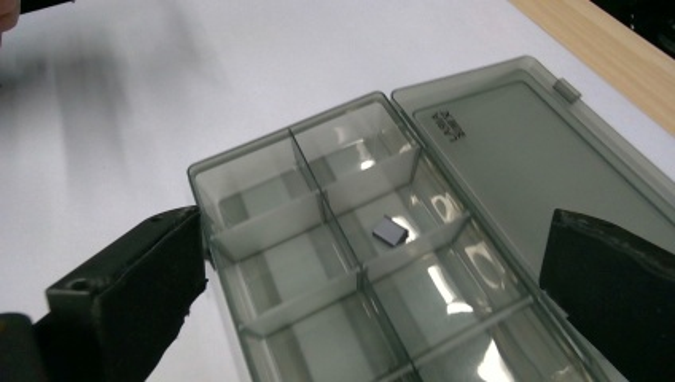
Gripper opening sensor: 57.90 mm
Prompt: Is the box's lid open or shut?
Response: The lid is open.

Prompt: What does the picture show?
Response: A translucent grey compartment box sits on a white surface between two black gripper fingers, with a small grey piece in one of its compartments.

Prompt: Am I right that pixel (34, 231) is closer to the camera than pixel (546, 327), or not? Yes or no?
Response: no

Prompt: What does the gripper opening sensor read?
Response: The gripper opening sensor reads 57.90 mm.

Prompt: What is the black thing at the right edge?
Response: A gripper finger.

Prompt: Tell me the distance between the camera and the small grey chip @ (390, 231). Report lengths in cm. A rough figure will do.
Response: 21 cm

